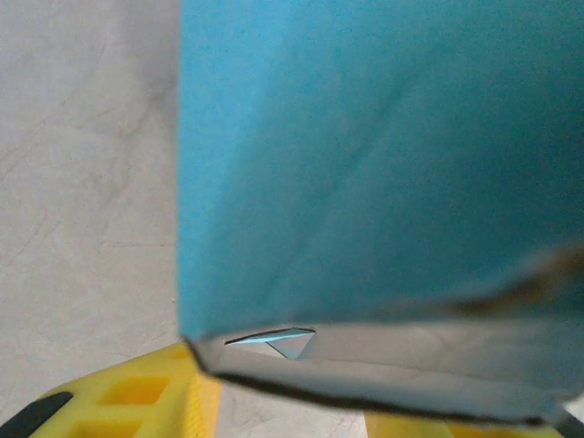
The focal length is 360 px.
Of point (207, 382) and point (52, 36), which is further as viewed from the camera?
point (52, 36)

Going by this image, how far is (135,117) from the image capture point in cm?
20.7

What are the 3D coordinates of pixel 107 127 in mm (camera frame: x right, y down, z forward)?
(-102, -53, 201)

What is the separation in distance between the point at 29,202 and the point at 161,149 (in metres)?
0.071

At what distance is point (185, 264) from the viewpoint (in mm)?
182

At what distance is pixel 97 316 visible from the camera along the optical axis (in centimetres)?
17.2

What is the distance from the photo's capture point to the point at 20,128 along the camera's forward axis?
0.624 feet

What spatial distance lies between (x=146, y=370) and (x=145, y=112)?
0.175 m

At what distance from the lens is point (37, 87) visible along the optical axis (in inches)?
7.84

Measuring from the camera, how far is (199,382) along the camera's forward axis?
70 millimetres

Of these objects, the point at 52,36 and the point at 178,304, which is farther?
the point at 52,36

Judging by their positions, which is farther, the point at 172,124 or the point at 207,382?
the point at 172,124

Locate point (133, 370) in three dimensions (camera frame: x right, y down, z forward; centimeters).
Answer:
(-3.1, 3.0, 7.1)

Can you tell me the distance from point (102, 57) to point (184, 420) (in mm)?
223

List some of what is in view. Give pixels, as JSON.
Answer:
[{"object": "blue wall", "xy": [365, 164]}]

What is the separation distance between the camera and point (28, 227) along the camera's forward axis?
17.7cm

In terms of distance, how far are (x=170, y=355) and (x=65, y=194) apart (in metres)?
0.146

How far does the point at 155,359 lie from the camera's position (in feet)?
0.248
